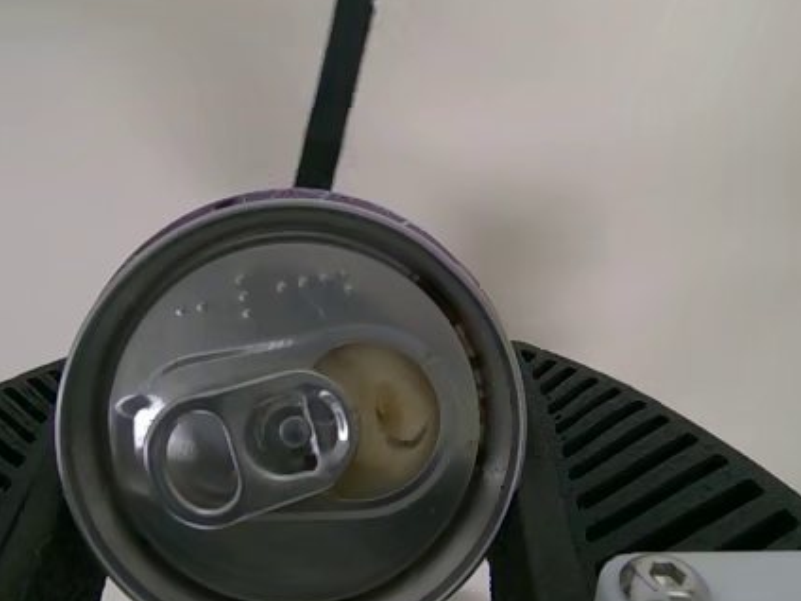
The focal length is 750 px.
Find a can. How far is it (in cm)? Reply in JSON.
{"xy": [293, 422], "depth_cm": 8.6}
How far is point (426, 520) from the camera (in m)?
0.089
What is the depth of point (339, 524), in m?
0.088
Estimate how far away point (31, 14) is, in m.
0.345
